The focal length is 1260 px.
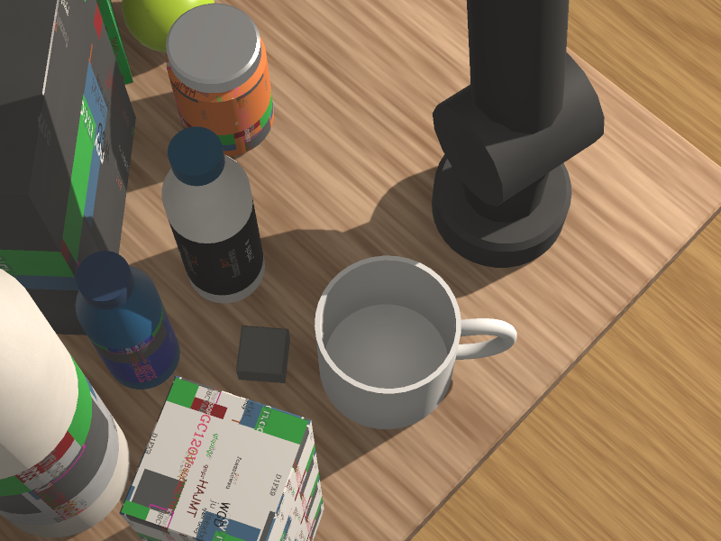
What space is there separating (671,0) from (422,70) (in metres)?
1.184

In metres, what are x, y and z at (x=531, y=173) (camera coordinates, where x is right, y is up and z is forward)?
(0.098, 0.056, 0.725)

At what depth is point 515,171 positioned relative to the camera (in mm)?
716

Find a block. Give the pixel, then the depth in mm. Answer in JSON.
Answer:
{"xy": [263, 353], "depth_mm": 794}

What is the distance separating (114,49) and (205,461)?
37.1cm

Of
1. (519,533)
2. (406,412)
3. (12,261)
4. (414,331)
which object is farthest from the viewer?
(519,533)

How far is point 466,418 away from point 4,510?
286mm

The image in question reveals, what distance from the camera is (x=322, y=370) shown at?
0.769 meters

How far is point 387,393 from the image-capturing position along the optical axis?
725mm

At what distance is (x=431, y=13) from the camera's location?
915 millimetres

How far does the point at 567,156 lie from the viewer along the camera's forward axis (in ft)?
2.415

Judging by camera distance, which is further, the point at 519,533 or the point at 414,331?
the point at 519,533

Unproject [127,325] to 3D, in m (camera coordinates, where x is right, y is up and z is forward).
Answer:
(-0.132, -0.031, 0.713)

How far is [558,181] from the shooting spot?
824mm

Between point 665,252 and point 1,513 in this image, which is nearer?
point 1,513

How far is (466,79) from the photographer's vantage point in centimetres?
89.3

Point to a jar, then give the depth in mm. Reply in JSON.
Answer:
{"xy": [221, 76], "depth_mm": 780}

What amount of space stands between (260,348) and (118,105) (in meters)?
0.186

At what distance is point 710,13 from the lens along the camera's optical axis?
6.396 feet
